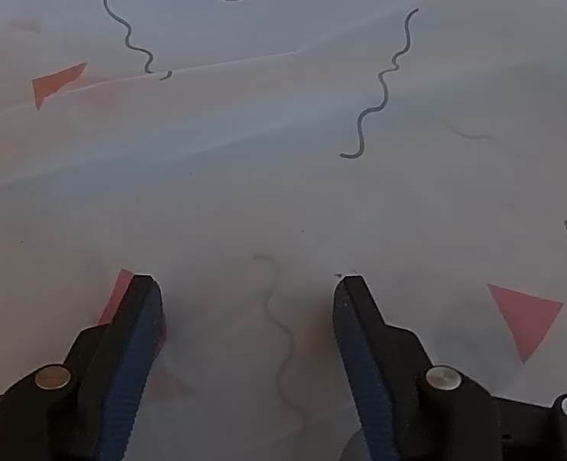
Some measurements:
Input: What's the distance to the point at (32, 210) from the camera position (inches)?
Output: 5 inches.
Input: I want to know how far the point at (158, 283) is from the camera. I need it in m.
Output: 0.13 meters.
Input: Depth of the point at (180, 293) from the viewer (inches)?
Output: 5 inches.
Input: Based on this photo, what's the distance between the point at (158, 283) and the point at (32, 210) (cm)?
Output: 5 centimeters.
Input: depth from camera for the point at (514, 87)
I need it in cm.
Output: 19 centimeters.
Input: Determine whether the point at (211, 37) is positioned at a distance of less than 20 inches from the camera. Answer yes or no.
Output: Yes.
